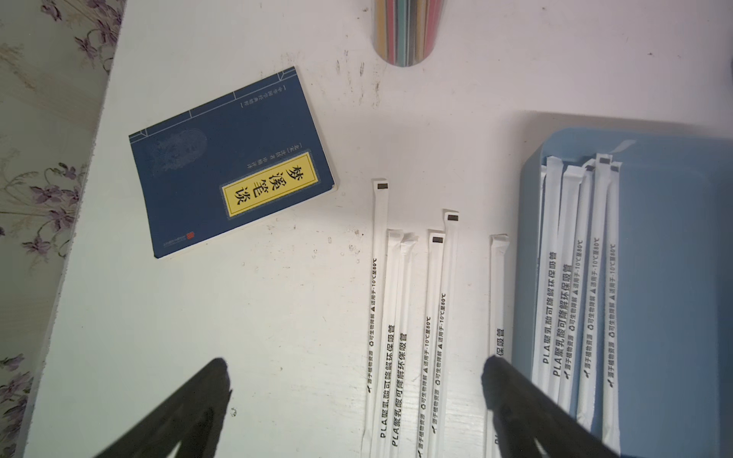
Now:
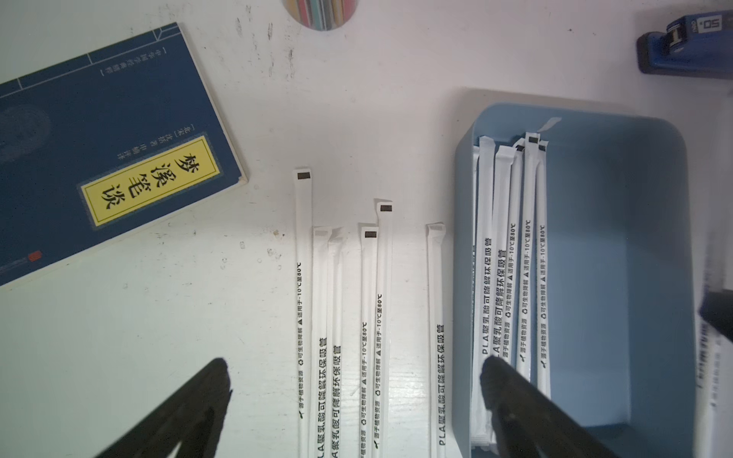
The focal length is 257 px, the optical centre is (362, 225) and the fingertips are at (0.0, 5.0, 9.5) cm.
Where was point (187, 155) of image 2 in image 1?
[295, 166]
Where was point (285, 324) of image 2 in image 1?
[360, 309]
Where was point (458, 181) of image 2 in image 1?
[524, 197]
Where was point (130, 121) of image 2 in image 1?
[257, 140]
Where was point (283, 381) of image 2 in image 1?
[355, 358]
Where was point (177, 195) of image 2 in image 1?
[286, 197]
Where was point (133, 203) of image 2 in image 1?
[255, 201]
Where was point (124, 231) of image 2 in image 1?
[247, 222]
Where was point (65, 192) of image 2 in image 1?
[211, 191]
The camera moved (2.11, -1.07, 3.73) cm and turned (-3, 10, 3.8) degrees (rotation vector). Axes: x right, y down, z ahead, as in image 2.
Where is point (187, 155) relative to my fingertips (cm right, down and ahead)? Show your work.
In image 1: (295, 166)
Lens distortion: small
Without the rotation = (295, 166) rotated by (3, -10, -3.8) degrees = (238, 154)
Shift in x = 238 - 187 = 51 px
Pixels from centre = 238 - 362 = -124 px
Depth = (focal length × move right - pixels from centre × move ahead) / shift = (257 × 2.11 - (-124) × 3.73) / 51 = (542.27 - (-462.52)) / 51 = 1004.79 / 51 = 19.7 cm
Right of the camera ≈ -13.4 cm
Down from the camera ≈ -5.0 cm
From the fingertips = (right, down, depth) - fingertips = (-13.4, -5.0, 19.7) - (0.0, 5.0, 9.5) = (-13.4, -10.0, 10.2) cm
Is that point where the fingertips would close? no
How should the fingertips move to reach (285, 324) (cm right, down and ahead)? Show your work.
In image 1: (360, 309)
Lens distortion: small
Without the rotation = (360, 309) rotated by (3, -10, -3.8) degrees = (320, 297)
Shift in x = 320 - 285 = 35 px
Pixels from centre = 320 - 362 = -42 px
Depth = (focal length × move right - pixels from centre × move ahead) / shift = (257 × 2.11 - (-42) × 3.73) / 35 = (542.27 - (-156.66)) / 35 = 698.93 / 35 = 20.0 cm
Right of the camera ≈ -6.0 cm
Down from the camera ≈ 7.2 cm
From the fingertips = (right, down, depth) - fingertips = (-6.0, 7.2, 20.0) - (0.0, 5.0, 9.5) = (-6.0, 2.2, 10.5) cm
Is that point where the fingertips would close? no
